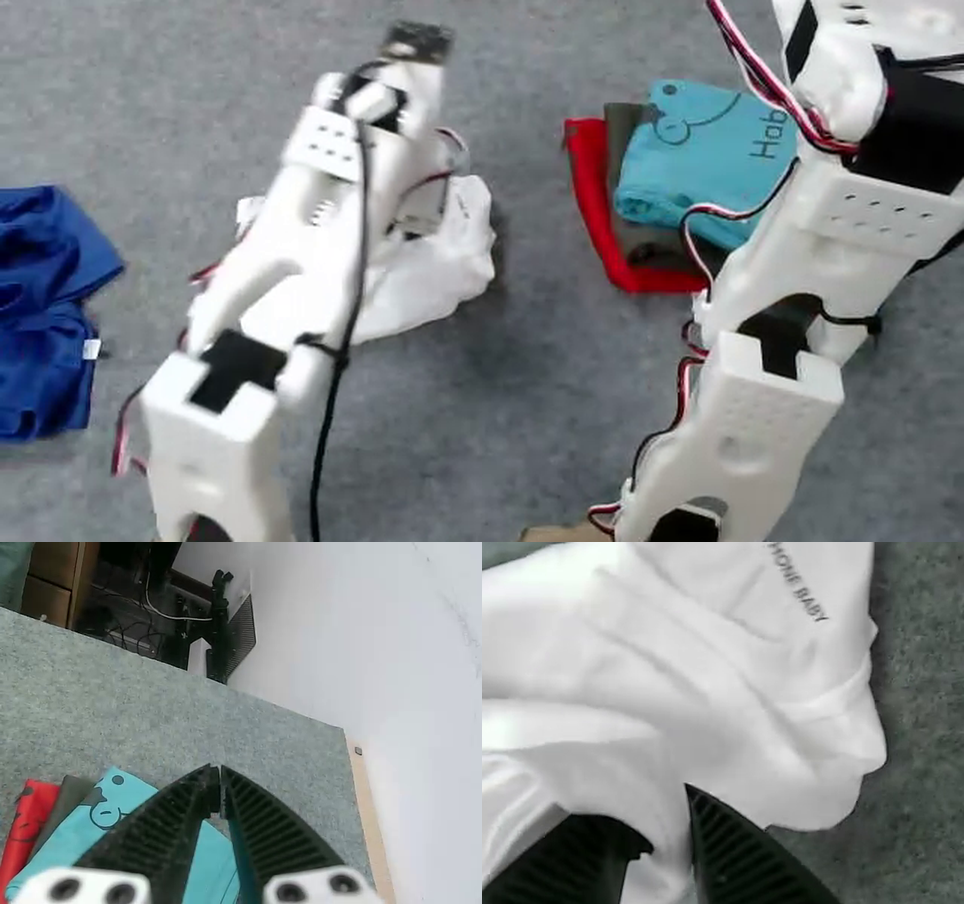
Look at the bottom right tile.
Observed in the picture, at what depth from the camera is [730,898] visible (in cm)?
9.2

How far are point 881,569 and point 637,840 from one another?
11.3 centimetres

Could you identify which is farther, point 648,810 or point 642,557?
point 642,557

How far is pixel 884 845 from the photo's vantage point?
202 mm

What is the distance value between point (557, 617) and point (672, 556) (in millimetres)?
38

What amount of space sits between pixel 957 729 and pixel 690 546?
0.111 meters

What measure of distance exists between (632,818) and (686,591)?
6.8cm

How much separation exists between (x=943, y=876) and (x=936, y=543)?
0.123 m

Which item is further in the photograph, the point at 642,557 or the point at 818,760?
the point at 818,760

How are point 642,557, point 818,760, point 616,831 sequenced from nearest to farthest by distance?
1. point 616,831
2. point 642,557
3. point 818,760

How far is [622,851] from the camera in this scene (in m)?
0.109

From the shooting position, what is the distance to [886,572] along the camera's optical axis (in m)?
0.167

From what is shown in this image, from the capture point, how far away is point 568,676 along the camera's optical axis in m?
0.150

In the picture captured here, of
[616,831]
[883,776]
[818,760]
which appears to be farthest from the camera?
[883,776]

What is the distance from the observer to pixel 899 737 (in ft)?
0.612

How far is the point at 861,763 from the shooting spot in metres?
0.171

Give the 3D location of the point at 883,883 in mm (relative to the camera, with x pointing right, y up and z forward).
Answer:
(61, -61, 208)

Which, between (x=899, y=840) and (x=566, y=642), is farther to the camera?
(x=899, y=840)

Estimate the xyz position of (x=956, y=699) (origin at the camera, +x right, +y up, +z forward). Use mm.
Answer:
(78, 8, 183)

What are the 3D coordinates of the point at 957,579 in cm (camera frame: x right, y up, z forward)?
(7.3, 4.5, 17.0)

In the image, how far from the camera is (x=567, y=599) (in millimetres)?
146

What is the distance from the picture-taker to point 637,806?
0.119 m

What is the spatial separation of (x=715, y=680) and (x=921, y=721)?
7.7 cm
